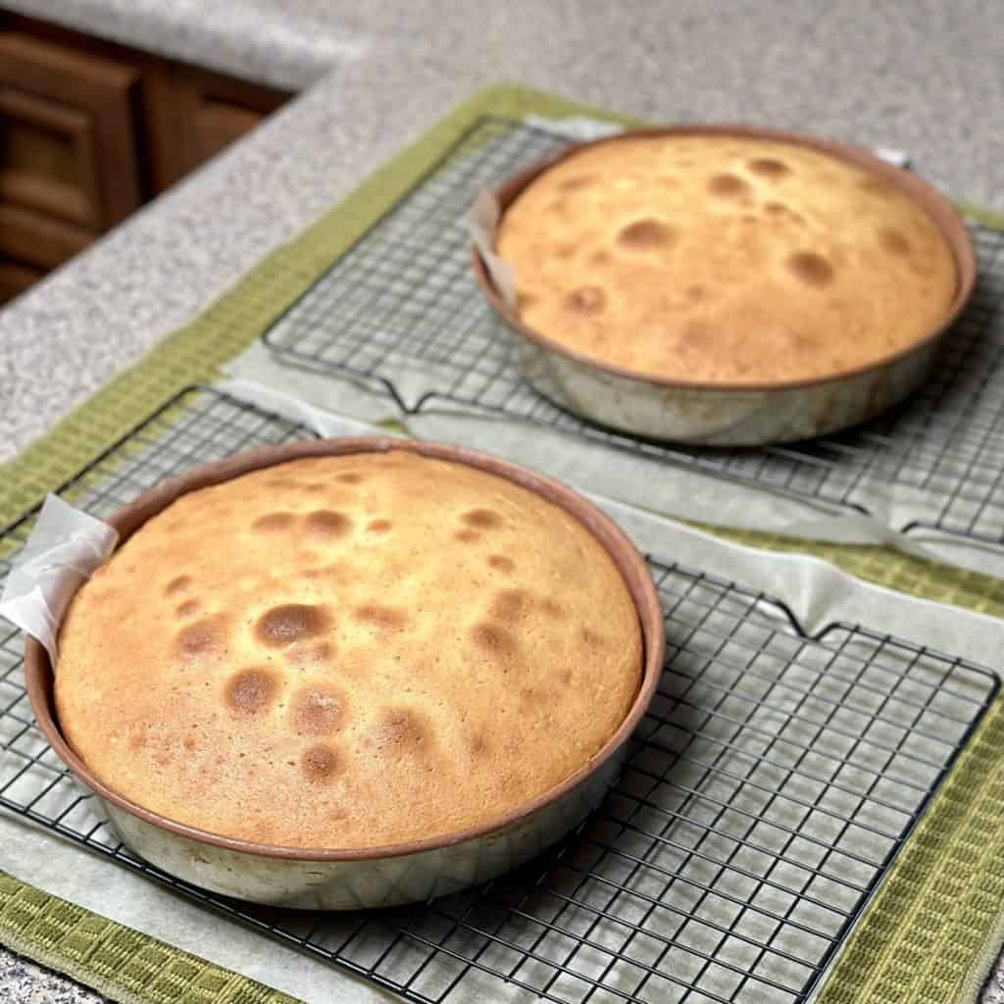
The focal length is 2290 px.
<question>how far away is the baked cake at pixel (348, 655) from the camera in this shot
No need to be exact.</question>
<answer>849 millimetres</answer>
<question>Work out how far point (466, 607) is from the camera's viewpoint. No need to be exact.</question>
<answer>879 millimetres</answer>
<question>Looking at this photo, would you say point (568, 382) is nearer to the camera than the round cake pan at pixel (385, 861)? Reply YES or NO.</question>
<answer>NO</answer>
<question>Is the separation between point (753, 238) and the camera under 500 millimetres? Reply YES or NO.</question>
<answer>NO</answer>
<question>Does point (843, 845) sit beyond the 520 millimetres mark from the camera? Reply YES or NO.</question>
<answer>YES</answer>
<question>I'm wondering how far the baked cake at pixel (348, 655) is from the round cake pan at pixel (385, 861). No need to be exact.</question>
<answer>90 millimetres</answer>
